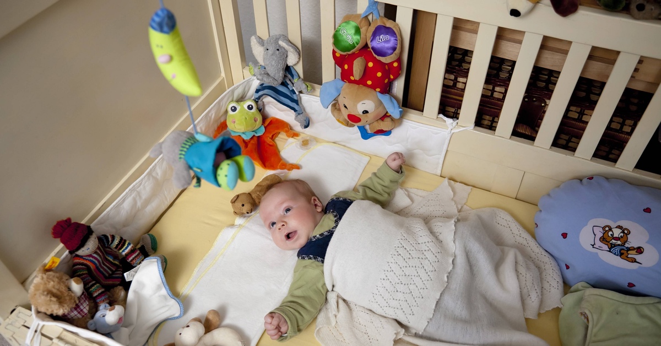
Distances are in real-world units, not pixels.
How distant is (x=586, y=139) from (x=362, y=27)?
699 millimetres

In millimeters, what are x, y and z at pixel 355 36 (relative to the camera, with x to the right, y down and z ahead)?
(71, -384, 1349)

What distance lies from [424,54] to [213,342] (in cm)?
101

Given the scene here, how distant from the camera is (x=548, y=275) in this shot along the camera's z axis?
133 cm

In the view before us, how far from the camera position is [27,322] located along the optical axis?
1.11 m

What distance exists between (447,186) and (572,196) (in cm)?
37

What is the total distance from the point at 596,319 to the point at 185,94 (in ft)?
3.63

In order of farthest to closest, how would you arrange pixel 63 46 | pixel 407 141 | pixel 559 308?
pixel 407 141, pixel 559 308, pixel 63 46

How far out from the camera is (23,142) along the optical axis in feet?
3.51

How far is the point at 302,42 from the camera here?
1.93 m

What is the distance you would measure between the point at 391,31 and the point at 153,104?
73 centimetres

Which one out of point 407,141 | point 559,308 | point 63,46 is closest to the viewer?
point 63,46

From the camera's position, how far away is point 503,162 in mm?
1490

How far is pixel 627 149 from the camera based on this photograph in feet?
4.23

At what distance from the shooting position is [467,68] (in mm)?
1484

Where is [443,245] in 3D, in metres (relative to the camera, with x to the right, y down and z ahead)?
(0.30, 0.19, 1.26)

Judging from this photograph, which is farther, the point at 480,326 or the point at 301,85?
the point at 301,85

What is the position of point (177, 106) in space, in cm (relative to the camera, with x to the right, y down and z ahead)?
(-49, -21, 154)

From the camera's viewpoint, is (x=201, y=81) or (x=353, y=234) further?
(x=201, y=81)

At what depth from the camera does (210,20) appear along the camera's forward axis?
5.22 ft

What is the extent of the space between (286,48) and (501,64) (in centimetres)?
68

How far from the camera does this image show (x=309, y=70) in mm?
1992

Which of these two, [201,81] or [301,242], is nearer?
[301,242]
